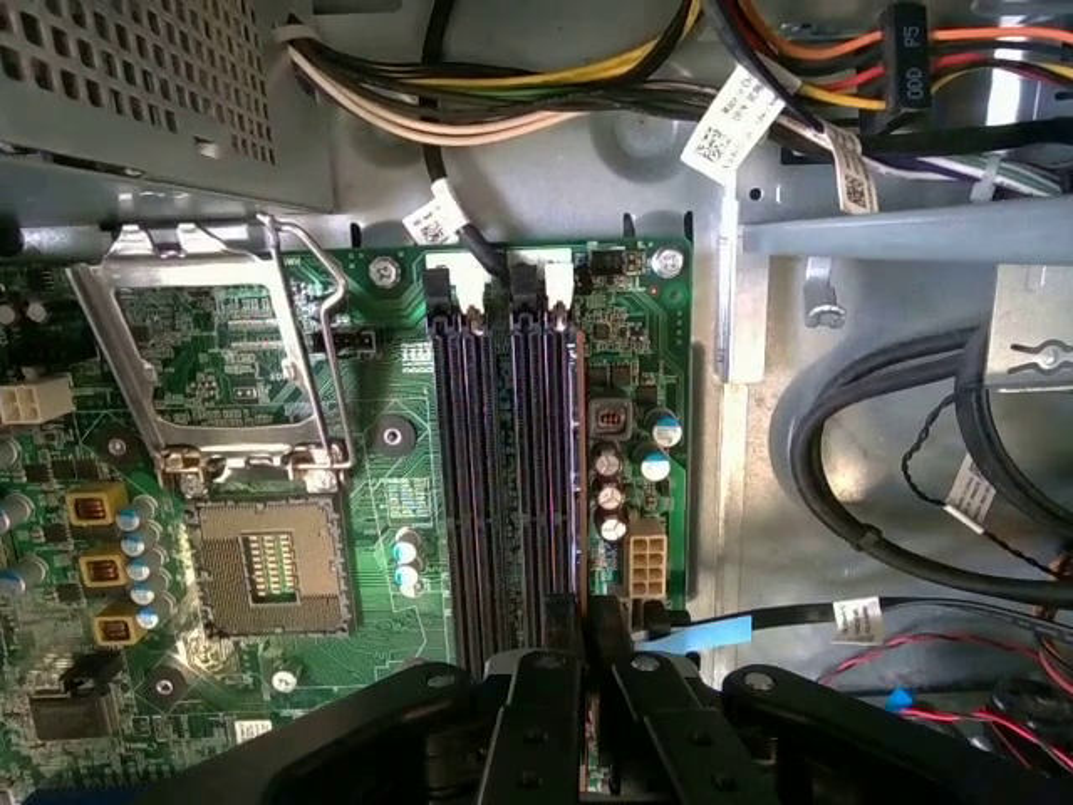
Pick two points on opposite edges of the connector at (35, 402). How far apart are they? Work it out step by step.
True size ~ 1.0 cm
Edges: (32, 382), (39, 424)
Apparent size = sqrt((39 - 32)**2 + (424 - 382)**2) = 43 px
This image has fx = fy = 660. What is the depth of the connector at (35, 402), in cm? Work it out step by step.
Depth = focal length * true size / apparent size = 660 * 1.0 / 43 = 15.3 cm
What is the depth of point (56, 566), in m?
0.187
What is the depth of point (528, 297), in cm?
15.4
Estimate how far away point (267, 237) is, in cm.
14.3
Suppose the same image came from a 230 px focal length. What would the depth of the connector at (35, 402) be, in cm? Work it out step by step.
Depth = focal length * true size / apparent size = 230 * 1.0 / 43 = 5.3 cm
